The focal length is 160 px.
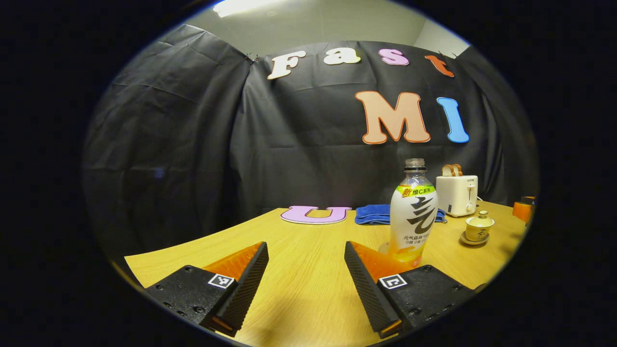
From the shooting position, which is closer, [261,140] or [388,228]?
[388,228]

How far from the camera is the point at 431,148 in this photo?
1.986 feet

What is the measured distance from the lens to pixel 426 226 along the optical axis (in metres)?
0.137

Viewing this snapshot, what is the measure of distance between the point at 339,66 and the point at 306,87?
275 mm

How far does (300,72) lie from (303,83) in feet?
0.450

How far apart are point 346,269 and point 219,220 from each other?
77.7 centimetres

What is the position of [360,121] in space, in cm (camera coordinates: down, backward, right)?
(-32.6, -72.4, 26.0)

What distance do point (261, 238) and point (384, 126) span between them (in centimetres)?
77.1

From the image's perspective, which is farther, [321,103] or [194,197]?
[321,103]

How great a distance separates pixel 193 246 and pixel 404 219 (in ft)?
1.568

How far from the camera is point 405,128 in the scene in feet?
2.119

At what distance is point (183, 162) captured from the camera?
0.561 m

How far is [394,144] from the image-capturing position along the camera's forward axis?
0.680m

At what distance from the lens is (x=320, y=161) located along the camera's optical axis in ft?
2.688

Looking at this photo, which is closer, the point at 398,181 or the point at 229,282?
the point at 229,282

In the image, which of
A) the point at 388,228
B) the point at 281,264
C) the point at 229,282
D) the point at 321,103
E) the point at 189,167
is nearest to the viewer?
the point at 229,282

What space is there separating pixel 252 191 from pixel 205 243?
0.556 meters

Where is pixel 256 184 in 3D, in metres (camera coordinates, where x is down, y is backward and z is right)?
(0.055, -0.883, -0.319)

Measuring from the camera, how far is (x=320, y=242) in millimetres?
382

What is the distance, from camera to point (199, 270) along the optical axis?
0.063m

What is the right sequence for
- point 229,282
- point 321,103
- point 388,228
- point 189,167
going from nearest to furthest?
point 229,282
point 388,228
point 189,167
point 321,103

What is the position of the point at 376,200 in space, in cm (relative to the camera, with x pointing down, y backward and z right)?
(13.9, -74.1, 34.6)

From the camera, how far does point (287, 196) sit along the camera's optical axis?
882 mm
